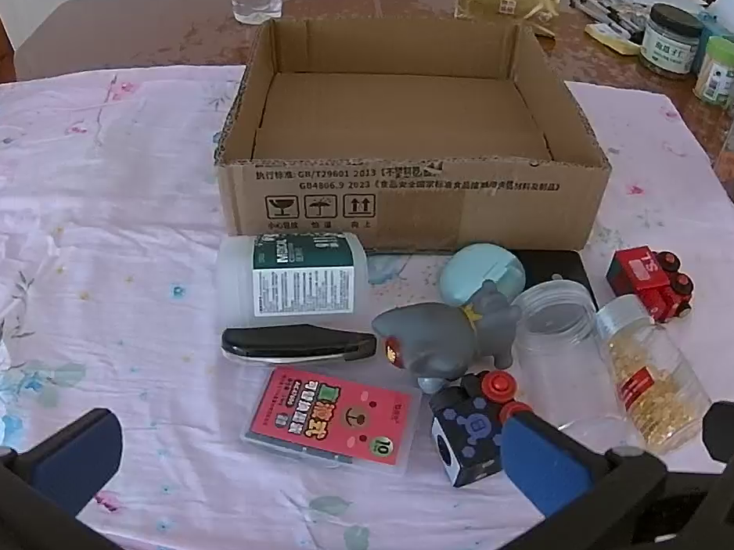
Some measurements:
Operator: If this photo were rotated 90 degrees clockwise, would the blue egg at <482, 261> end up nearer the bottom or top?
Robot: bottom
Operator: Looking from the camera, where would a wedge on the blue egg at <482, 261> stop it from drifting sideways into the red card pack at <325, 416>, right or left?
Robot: left
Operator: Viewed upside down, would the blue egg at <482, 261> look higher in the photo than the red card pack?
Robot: no
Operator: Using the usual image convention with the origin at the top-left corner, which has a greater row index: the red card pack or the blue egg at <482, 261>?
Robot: the red card pack
